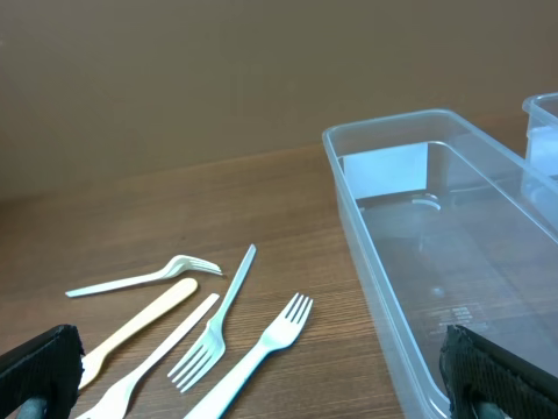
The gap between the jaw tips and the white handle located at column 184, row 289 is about 28.5 cm.
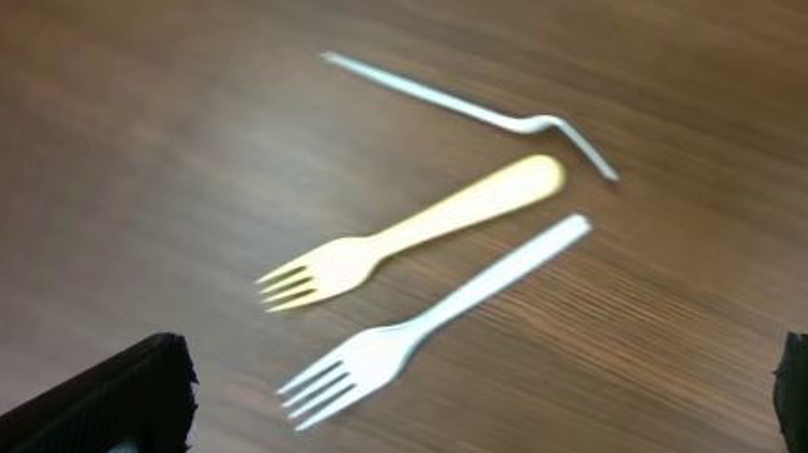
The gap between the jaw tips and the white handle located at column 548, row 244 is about 22.5 cm.
